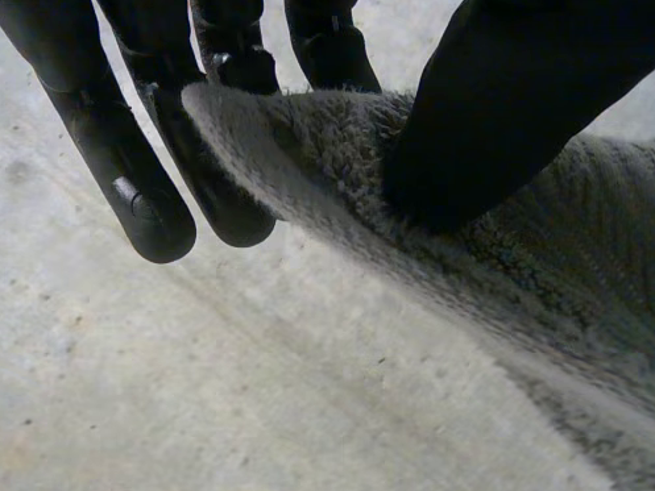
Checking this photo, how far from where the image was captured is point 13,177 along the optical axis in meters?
0.786

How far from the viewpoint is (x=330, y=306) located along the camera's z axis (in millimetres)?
730

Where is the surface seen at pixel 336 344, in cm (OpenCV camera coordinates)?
(1.2, 13.5, 70.9)

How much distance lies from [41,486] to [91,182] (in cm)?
43.4

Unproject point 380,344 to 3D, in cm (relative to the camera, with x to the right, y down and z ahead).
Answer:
(7.2, 13.6, 71.2)

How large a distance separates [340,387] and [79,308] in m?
0.381

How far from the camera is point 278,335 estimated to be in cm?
71.0

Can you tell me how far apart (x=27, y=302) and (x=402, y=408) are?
0.542 meters

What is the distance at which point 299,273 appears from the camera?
74.8 centimetres

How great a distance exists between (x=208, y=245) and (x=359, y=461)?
0.364 meters

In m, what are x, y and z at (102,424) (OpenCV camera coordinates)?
(-0.292, 0.233, 0.651)

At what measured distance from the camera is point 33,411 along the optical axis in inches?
25.69

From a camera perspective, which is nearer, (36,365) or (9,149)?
(36,365)

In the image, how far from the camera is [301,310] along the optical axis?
0.726 metres

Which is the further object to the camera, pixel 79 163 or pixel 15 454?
pixel 79 163

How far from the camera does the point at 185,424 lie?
2.156 ft

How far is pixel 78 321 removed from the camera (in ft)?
2.304

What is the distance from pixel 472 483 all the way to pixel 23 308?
2.125ft

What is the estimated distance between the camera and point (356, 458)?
652mm

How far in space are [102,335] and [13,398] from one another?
13.6 cm

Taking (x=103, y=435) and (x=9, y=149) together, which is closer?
(x=103, y=435)
